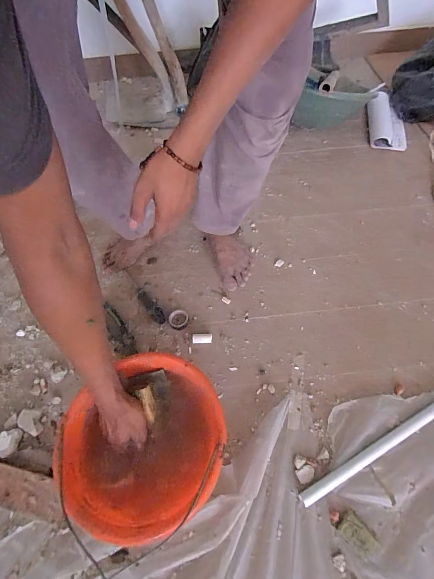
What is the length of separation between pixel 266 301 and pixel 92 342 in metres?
0.456

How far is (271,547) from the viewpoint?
1.695 feet

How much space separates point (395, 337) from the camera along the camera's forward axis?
0.689 m

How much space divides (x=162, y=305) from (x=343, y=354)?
0.427m

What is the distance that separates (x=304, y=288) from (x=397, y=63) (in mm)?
1178

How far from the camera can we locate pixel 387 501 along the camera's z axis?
0.541 m

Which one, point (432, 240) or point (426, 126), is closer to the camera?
point (432, 240)

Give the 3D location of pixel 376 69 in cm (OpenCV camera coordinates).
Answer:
(68.7, -94.8, 124.8)

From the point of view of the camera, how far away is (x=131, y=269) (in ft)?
2.571

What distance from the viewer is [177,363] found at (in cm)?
51.5

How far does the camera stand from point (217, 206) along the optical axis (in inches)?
27.55

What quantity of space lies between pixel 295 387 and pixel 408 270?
1.414 ft

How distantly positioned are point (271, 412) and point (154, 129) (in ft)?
3.365

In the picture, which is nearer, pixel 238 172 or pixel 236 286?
pixel 238 172

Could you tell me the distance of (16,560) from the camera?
0.514 metres

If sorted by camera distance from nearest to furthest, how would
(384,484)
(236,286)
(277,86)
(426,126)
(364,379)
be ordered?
(277,86) → (384,484) → (364,379) → (236,286) → (426,126)

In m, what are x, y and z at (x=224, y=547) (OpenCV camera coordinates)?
(0.012, 0.411, 0.507)

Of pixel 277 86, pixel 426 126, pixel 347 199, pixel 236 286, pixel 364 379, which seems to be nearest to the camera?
pixel 277 86

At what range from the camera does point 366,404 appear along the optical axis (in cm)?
61.3

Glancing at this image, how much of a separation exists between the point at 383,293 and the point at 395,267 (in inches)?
3.60

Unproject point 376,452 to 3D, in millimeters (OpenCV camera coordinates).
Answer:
(294, 297, 573)

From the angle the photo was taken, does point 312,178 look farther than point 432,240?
Yes

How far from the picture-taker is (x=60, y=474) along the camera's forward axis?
0.432 m
